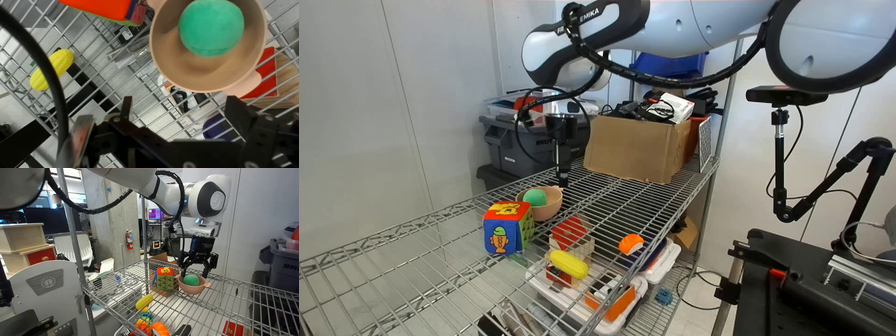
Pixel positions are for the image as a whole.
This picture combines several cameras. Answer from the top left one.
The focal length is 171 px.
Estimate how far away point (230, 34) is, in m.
0.167
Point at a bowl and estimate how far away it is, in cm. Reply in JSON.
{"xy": [198, 78], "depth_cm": 22.8}
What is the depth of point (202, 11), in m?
0.169
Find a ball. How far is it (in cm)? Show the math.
Location: (211, 28)
Edges: (178, 28), (244, 28)
Size in the image = 244 − 178 = 66 px
Real size ≈ 6.6 cm
Depth = focal length × real size / size in the image = 171 × 6.6 / 66 = 17.1 cm
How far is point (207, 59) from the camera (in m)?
0.235
